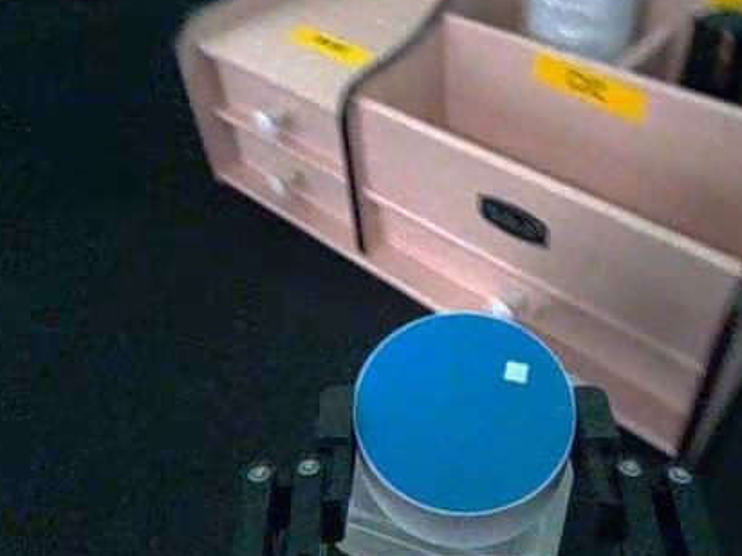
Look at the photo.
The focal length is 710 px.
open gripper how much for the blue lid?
approx. 4.5cm
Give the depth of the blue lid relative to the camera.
approx. 14.7cm
